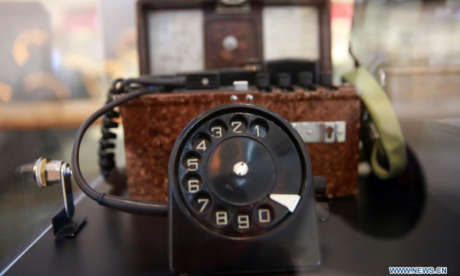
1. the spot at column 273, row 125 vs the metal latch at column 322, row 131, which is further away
The metal latch at column 322, row 131.
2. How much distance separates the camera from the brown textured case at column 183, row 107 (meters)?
Its depth is about 0.39 m.
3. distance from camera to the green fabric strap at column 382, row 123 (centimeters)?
The green fabric strap at column 382, row 123 sits about 40 cm away.
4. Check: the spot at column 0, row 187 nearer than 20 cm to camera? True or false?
false
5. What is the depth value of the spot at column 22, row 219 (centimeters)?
I'd estimate 36 cm.
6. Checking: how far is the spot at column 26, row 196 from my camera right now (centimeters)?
37 cm or so.
